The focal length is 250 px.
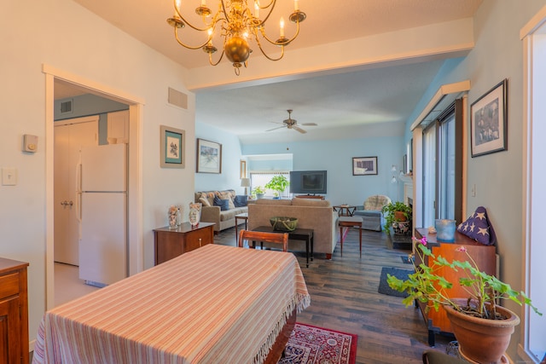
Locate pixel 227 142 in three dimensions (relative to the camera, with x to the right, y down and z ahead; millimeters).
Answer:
(-1466, -1260, 8164)

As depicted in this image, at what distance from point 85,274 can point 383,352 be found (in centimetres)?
338

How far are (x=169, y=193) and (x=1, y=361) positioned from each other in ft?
6.57

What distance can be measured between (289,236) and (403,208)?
8.86 ft

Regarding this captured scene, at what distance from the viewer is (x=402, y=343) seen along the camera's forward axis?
2020 mm

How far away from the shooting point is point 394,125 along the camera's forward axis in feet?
23.3

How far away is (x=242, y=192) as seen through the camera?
8.95 metres

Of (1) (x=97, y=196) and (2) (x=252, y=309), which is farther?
(1) (x=97, y=196)

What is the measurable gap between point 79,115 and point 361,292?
14.8 ft

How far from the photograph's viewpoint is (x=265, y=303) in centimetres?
120

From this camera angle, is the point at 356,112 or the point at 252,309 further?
the point at 356,112

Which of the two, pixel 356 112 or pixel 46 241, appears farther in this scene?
pixel 356 112

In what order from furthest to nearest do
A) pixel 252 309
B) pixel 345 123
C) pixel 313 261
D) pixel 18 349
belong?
pixel 345 123
pixel 313 261
pixel 18 349
pixel 252 309

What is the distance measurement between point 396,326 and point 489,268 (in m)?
0.90

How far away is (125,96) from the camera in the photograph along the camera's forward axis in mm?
2646

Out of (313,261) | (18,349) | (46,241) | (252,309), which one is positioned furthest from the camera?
(313,261)

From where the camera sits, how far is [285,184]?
29.1 feet

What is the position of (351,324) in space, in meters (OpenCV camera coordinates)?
(0.70, 1.28, 2.28)

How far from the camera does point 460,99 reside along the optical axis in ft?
8.11

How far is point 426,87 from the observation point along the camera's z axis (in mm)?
4289

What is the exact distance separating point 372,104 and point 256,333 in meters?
5.23

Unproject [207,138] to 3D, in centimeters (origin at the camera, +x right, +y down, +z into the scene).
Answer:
(-184, -122, 715)

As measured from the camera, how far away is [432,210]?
3.97 meters
